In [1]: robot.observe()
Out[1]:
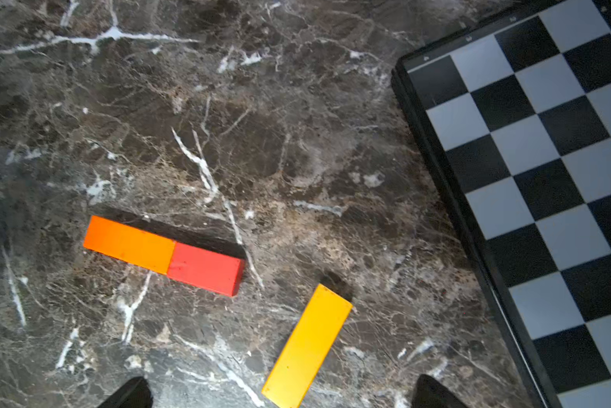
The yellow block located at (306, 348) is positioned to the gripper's right.
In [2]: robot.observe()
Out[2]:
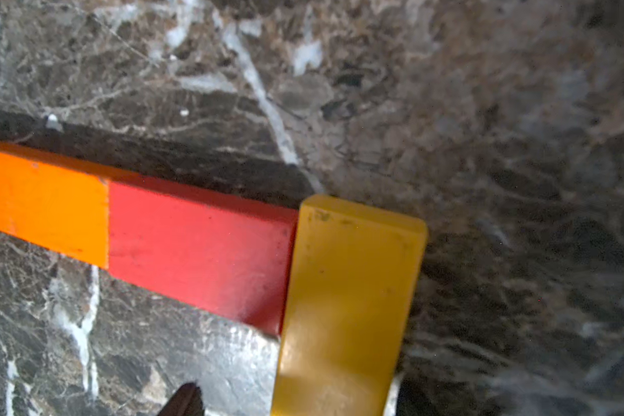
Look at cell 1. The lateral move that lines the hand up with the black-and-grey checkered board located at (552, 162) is 18.4 cm right.
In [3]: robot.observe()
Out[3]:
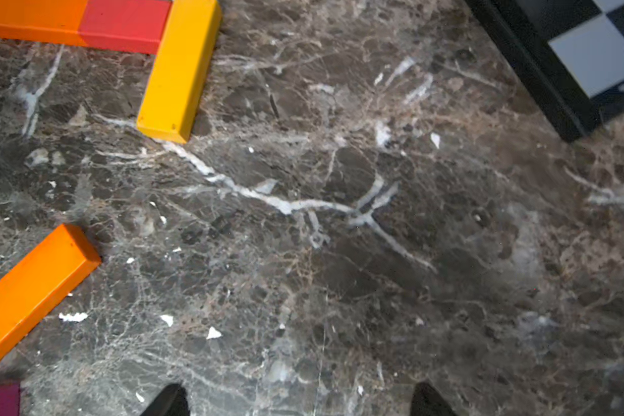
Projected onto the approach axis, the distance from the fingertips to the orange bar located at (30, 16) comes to 20.0 cm.
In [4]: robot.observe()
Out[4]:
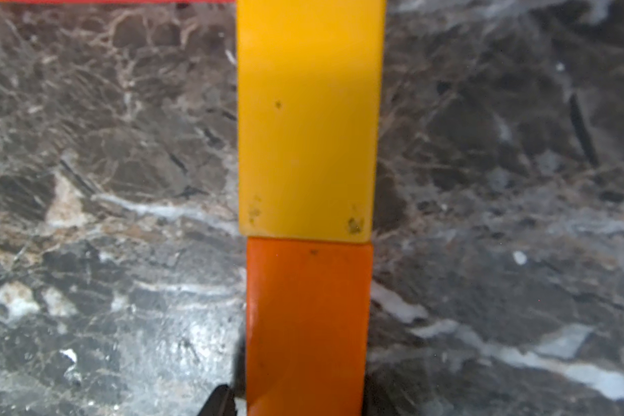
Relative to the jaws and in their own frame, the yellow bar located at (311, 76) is 0.3 cm right, 7.9 cm up and 0.9 cm forward.
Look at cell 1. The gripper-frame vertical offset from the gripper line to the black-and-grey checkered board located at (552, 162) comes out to 5.3 cm up.
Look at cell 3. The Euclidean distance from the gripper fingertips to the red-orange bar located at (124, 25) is 23.5 cm.
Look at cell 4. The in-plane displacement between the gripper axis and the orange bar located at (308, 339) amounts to 0.3 cm right and 2.6 cm up.
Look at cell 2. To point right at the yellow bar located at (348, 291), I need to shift 1.2 cm right and 3.5 cm up.
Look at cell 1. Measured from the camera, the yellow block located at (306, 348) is 20.0 cm away.
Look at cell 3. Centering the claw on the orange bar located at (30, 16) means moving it 18.5 cm left and 9.1 cm up.
